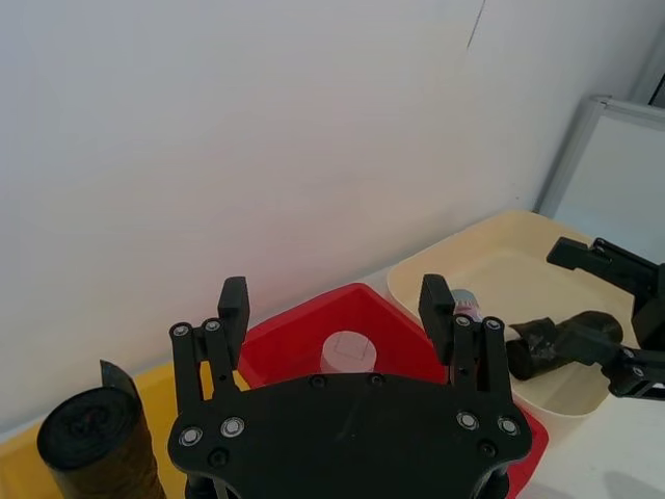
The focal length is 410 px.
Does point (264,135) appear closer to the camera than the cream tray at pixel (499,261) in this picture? yes
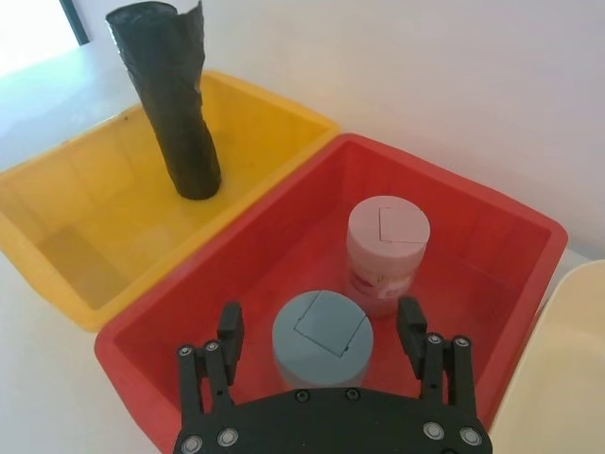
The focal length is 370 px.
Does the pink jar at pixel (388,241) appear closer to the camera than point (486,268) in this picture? yes
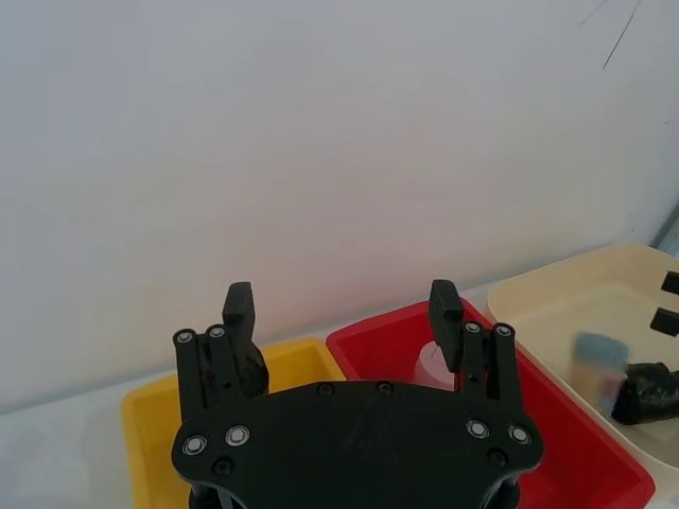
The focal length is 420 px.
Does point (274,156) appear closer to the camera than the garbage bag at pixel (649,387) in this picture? yes
